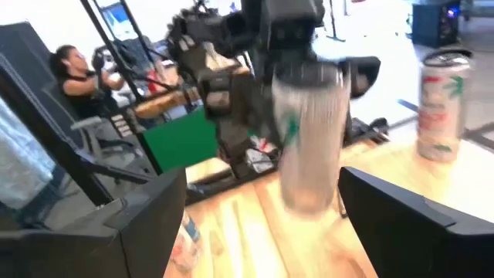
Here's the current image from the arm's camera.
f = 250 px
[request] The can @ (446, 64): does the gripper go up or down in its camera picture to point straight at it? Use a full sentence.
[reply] From the wrist cam's viewpoint, getting the tool on the can @ (446, 64) means going up.
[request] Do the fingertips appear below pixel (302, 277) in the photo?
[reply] No.
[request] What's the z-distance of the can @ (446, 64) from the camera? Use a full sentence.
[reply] The can @ (446, 64) is at a depth of 31.3 centimeters.
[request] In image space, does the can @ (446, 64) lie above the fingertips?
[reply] Yes.
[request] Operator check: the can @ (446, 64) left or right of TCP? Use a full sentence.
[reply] In the photo, the can @ (446, 64) is found to the right of the gripper.
